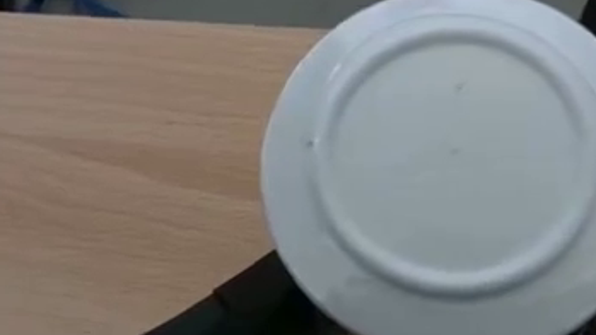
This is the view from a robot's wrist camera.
between the white cap seen at (x=461, y=166) and the spot at pixel (x=318, y=19) which is further from camera
spot at pixel (x=318, y=19)

Determine whether the spot at pixel (x=239, y=106) is positioned at a distance of less than 0.36 m from the camera.
yes

Checking: how far is the spot at pixel (x=116, y=35) from my camera right now (m)? Round it.
0.21

From where this photo was taken, how far away is the spot at pixel (x=134, y=171) (m)? Round it.
0.19

What's the distance to the spot at pixel (x=292, y=48) from the camera position (m)? Round it.
0.19

Tell me the distance from the viewpoint to the spot at pixel (x=103, y=195). [m] Round it.
0.19

The spot at pixel (x=134, y=171) and the white cap seen at (x=461, y=166): distance (m)? Round it.
0.15

